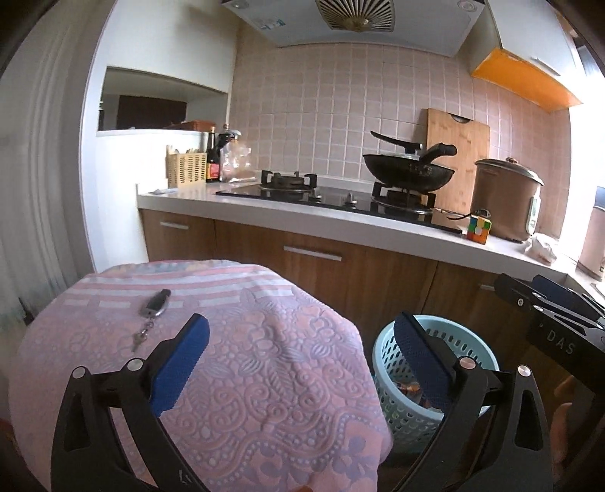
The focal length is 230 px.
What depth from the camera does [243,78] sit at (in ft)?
3.22

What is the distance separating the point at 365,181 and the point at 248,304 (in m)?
0.82

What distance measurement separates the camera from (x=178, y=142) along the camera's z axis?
82.3 cm

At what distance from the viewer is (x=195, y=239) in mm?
670

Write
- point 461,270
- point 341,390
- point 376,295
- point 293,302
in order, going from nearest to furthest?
point 341,390 → point 293,302 → point 461,270 → point 376,295

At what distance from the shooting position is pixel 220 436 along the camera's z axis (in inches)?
6.51

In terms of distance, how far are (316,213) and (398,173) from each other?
285mm

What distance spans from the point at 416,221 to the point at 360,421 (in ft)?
1.53

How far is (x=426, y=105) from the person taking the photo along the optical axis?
776 millimetres

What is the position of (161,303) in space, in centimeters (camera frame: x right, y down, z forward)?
(-22.8, 8.5, 31.8)

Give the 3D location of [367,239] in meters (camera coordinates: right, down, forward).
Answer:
(0.139, -0.024, 0.491)

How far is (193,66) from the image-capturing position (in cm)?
72.6

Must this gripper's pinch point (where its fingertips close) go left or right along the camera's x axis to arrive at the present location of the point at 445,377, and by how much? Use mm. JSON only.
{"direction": "right", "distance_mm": 50}

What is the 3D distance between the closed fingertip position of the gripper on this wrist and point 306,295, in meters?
0.29

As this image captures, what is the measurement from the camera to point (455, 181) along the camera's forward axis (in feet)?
2.64

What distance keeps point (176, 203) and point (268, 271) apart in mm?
413

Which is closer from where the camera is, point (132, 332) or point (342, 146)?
point (132, 332)

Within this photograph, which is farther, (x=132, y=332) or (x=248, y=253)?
(x=248, y=253)

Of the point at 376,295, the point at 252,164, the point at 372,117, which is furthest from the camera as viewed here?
the point at 252,164

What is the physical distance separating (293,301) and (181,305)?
0.635 feet

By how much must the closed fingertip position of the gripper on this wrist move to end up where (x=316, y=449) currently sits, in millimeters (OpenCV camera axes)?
(13, 160, 35)

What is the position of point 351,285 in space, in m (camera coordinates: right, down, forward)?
(0.118, 0.085, 0.556)

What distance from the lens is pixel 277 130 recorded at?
1038mm

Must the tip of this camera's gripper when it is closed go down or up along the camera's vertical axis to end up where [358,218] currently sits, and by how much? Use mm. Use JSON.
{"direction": "up", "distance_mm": 108}

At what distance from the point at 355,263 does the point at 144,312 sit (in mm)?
446

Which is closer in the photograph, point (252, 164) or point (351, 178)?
point (351, 178)

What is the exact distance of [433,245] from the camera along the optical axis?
0.45 m
